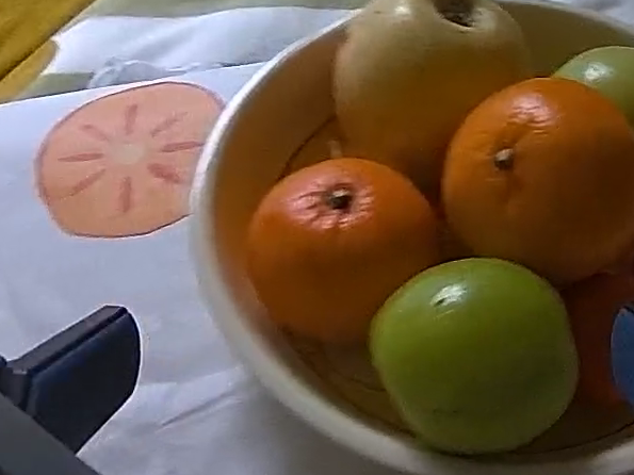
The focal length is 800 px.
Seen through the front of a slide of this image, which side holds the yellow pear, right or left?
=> right
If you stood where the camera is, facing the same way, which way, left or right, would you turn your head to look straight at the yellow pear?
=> right
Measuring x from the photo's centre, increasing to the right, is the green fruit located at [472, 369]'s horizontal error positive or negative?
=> positive
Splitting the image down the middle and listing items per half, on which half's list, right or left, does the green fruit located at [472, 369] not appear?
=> left
